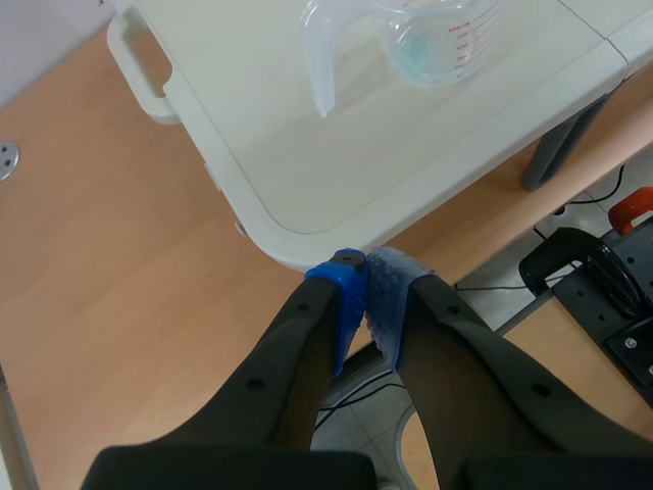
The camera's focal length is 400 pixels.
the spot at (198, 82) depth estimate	32.4 cm
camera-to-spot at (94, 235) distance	60.3 cm
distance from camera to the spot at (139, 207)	59.6 cm
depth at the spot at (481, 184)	48.3 cm
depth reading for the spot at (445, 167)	27.2 cm
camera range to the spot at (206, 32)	33.7 cm
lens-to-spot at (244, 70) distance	31.9 cm
